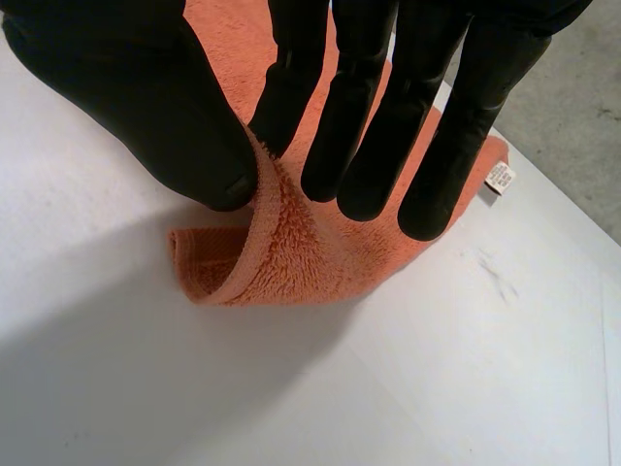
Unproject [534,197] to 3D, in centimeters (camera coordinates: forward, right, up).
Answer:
(45.9, 27.4, 3.9)

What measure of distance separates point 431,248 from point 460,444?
0.12 metres

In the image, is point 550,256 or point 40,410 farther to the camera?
point 550,256

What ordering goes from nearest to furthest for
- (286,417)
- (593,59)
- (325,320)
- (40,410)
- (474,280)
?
(40,410), (286,417), (325,320), (474,280), (593,59)

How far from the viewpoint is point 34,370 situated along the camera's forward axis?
0.350ft

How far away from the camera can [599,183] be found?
54.4 cm

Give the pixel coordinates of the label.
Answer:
(500,177)

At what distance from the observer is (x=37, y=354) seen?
0.11 metres

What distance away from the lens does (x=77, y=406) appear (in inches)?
4.14

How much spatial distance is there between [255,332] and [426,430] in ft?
0.28

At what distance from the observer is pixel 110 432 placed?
0.11m

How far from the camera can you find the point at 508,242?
0.33 m

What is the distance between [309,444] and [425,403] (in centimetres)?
6.4

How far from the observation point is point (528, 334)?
25.1 cm

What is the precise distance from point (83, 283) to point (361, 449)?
11.4 centimetres

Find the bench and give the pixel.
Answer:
(117,389)

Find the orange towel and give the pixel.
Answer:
[302, 252]

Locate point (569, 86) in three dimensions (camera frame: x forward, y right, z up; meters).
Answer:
(0.525, 0.363, 0.198)

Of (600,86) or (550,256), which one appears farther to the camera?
(600,86)

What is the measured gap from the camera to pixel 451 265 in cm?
25.7
